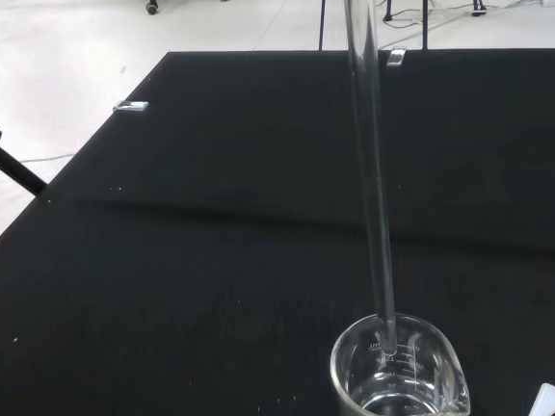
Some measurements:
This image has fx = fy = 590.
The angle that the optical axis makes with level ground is 42°.
